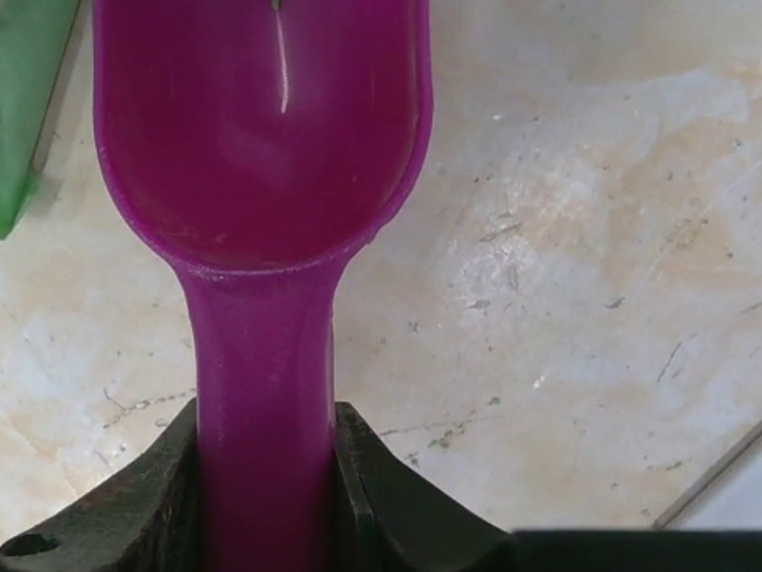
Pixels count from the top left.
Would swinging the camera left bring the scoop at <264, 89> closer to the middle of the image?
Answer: yes
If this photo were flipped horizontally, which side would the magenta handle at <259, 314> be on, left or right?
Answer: right
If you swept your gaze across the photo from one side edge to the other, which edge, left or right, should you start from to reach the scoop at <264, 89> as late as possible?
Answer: right
